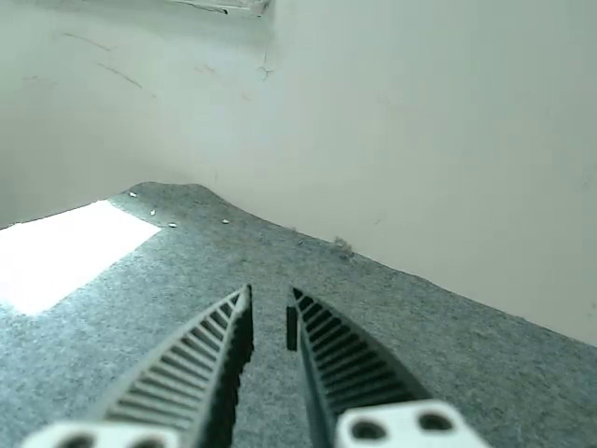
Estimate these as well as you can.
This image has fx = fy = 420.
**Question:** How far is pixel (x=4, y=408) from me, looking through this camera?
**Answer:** 236 mm.

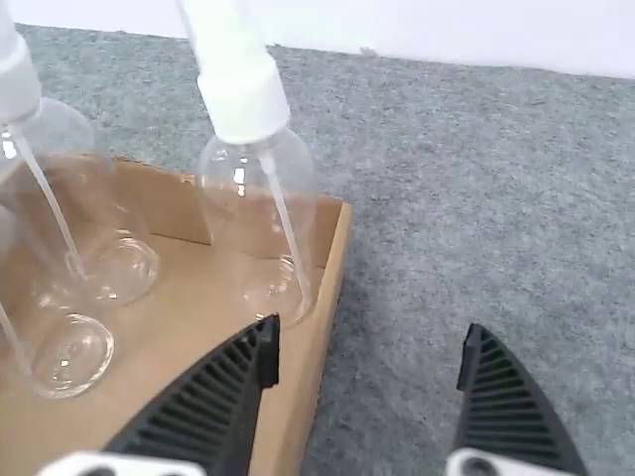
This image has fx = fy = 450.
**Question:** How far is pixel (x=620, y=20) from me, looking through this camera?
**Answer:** 304 mm.

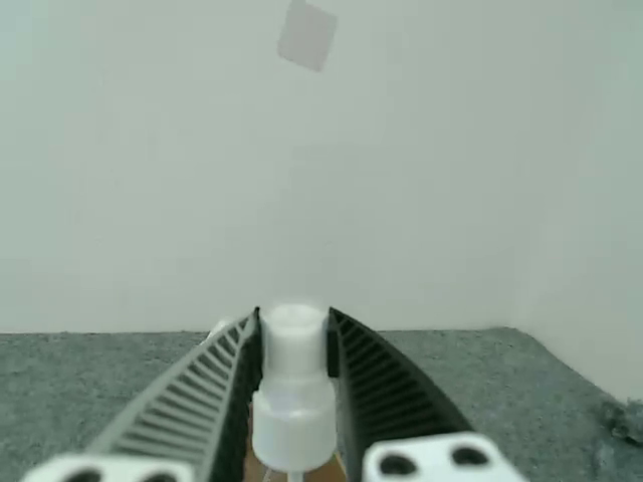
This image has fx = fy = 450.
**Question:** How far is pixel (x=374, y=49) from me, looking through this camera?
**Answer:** 475 mm.

